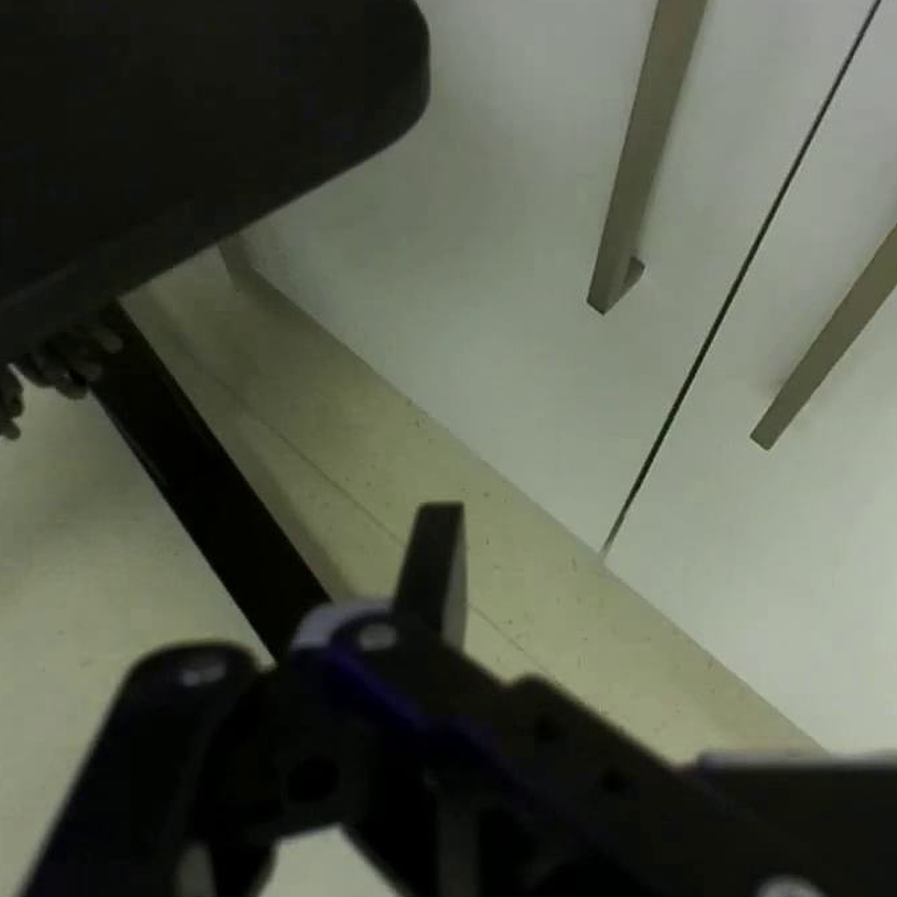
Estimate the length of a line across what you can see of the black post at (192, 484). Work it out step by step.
Actual span ~ 8.1 cm
Opposite edges: (167, 502), (230, 458)
Span in the image = sqrt((230 - 167)**2 + (502 - 458)**2) = 77 px
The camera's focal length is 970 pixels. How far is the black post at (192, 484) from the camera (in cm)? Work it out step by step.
Depth = focal length * actual span / span in the image = 970 * 8.1 / 77 = 102.0 cm
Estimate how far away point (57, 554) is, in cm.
102.2
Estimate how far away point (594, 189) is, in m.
0.495
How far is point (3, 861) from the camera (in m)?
0.898
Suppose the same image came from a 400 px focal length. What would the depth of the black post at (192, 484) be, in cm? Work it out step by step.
Depth = focal length * actual span / span in the image = 400 * 8.1 / 77 = 42.1 cm
